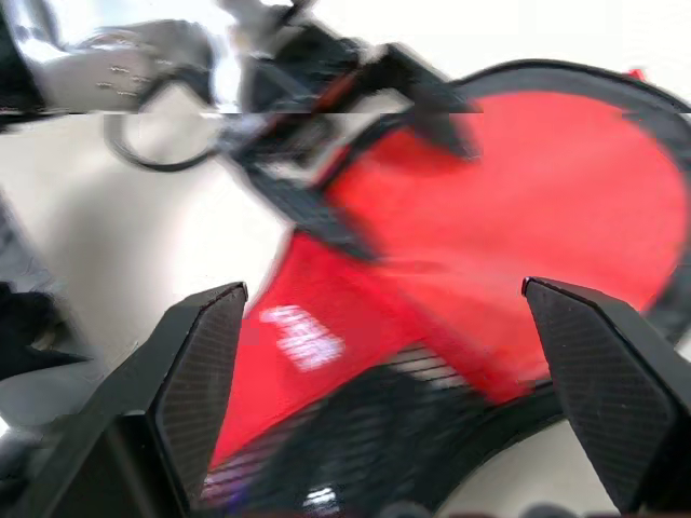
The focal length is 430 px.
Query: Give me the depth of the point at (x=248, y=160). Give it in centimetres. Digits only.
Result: 19.9
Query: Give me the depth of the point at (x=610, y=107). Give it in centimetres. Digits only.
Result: 21.0
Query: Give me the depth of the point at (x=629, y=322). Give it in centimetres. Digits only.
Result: 7.3
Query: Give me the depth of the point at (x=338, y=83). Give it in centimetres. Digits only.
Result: 20.0
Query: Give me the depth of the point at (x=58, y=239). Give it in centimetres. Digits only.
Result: 30.8
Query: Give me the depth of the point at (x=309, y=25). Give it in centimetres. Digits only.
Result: 19.6
